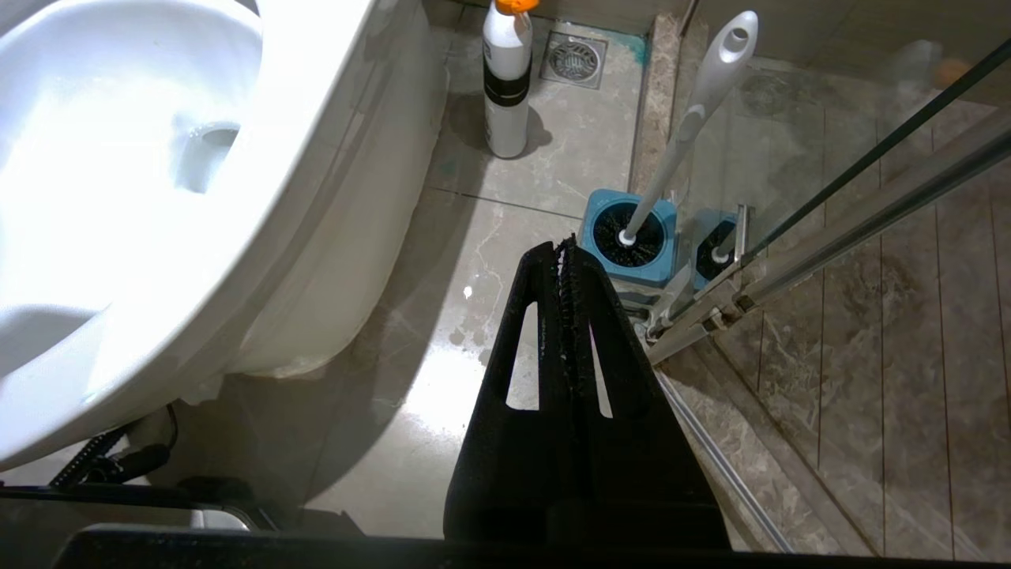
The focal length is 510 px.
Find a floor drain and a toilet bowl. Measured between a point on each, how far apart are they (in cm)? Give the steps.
Floor drain: pixel (575, 57), depth ≈ 83.0 cm
Toilet bowl: pixel (118, 158), depth ≈ 48.5 cm
Offset in the image plane ≈ 54.3 cm
Depth offset = 83.0 − 48.5 = 34.5 cm
Total distance = √(offset in the image plane² + depth offset²) = √(54.3² + 34.5²) = 64.3 cm
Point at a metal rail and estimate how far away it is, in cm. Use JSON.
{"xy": [845, 240], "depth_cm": 25.9}
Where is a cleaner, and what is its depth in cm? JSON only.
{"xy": [505, 86], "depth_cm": 61.7}
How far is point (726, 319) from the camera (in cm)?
41.2
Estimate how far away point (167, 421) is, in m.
0.608
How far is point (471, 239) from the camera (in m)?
0.719
